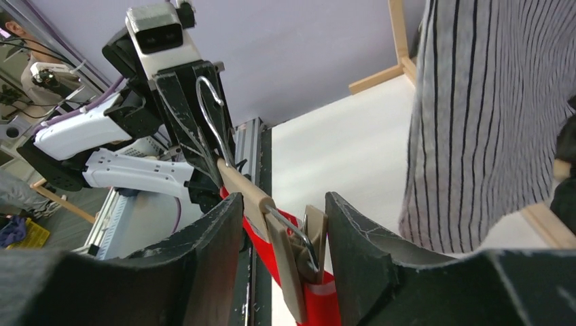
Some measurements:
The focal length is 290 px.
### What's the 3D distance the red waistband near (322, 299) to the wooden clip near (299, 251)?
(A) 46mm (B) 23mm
B

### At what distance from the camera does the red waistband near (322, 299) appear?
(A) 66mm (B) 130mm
B

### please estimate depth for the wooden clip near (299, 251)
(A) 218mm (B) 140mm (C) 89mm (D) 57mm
B

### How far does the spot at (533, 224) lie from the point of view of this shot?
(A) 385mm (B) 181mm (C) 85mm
A

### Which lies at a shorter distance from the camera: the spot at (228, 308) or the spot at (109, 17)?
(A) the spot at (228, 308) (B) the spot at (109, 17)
A

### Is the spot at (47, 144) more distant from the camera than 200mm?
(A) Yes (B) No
A

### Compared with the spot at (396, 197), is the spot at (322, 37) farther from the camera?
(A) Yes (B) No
A

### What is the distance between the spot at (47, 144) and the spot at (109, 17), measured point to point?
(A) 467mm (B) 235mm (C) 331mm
C

